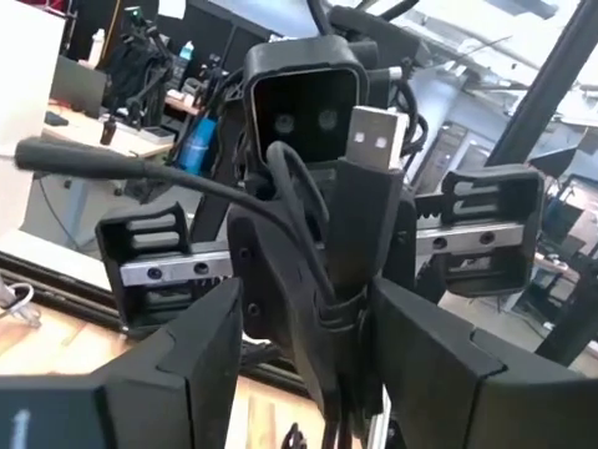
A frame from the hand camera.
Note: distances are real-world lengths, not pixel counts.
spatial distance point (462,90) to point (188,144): 320.3 cm
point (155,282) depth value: 17.6 cm
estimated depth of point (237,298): 9.1 cm
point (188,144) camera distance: 382.5 cm
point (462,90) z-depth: 480.1 cm
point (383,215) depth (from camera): 11.0 cm
